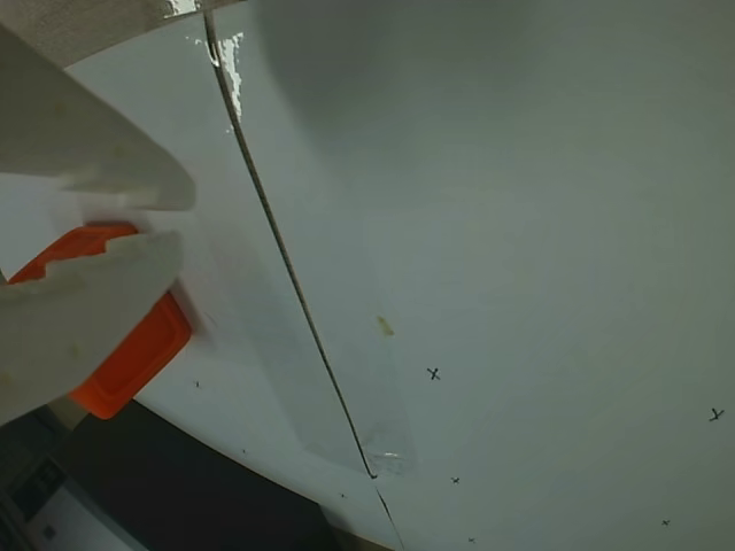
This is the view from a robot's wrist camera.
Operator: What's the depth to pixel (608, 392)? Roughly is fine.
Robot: About 0.09 meters
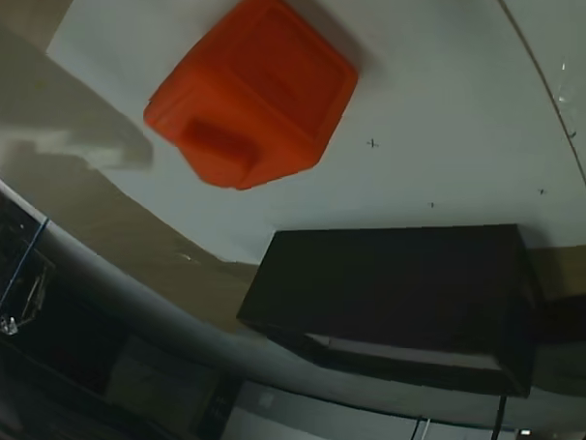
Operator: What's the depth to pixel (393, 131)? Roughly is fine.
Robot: About 0.16 meters
